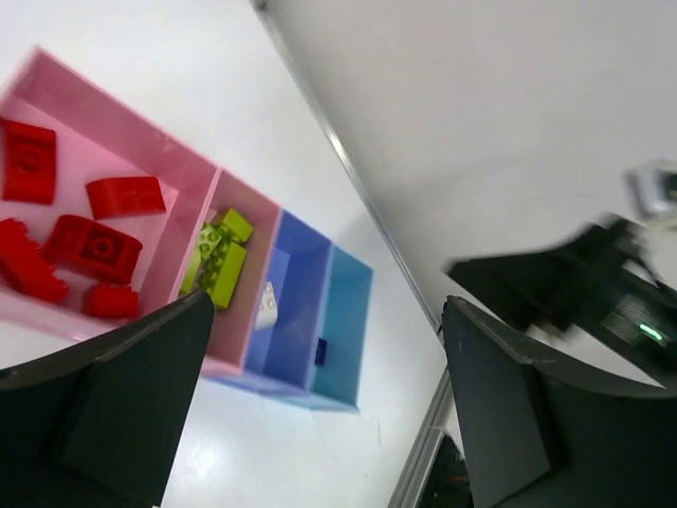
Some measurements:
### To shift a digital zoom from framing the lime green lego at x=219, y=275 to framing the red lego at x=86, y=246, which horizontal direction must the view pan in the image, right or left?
Left

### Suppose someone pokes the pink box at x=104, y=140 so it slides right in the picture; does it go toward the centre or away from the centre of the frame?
Toward the centre

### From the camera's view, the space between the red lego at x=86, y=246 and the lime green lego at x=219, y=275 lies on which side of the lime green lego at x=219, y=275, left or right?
Left

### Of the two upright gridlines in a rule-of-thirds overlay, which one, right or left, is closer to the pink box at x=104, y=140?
Left

